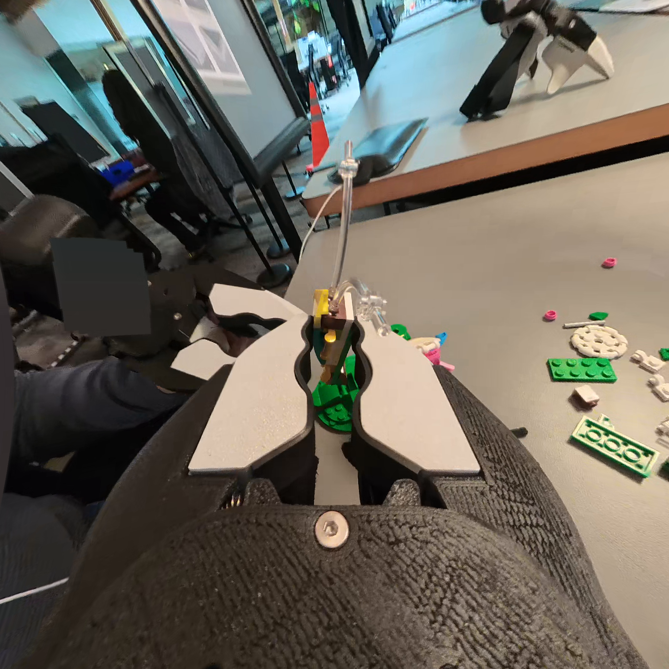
Question: the depth at the stem @ (345, 217)?
Answer: 12.3 cm

Question: the depth at pixel (560, 198)?
Answer: 31.3 cm

Question: the depth at pixel (554, 201)?
Answer: 31.0 cm

Question: the depth at pixel (395, 407)?
Answer: 7.7 cm

Question: the depth at pixel (317, 227)?
Answer: 161.7 cm

Question: the depth at pixel (269, 214)?
Answer: 268.2 cm

Question: Judge whether pixel (151, 118) lies more than 200 cm away from the camera.
Answer: No

